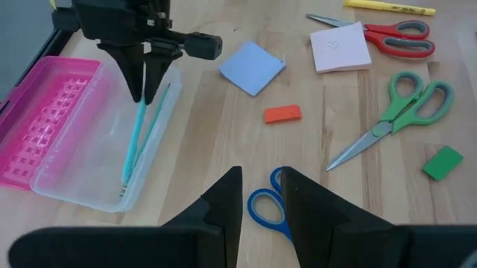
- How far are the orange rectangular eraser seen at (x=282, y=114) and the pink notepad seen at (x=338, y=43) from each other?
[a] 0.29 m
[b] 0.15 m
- b
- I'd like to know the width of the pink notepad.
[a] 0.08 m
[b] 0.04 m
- a
